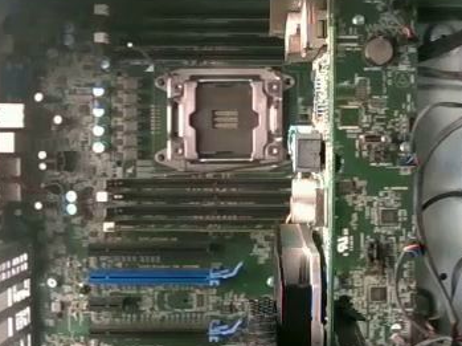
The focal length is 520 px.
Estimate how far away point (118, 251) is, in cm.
38.3
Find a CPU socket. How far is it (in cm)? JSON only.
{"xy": [225, 112], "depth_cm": 38.6}
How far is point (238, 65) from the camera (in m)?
0.388
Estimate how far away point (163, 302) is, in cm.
38.9
